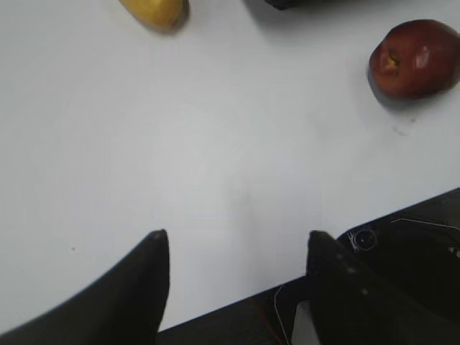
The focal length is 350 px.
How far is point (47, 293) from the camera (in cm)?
33.1
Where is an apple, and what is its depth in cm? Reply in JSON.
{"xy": [415, 57], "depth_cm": 29.5}
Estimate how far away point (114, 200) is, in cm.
34.4
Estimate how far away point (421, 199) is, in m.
0.332
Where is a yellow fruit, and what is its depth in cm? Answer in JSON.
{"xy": [157, 11], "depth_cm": 34.8}
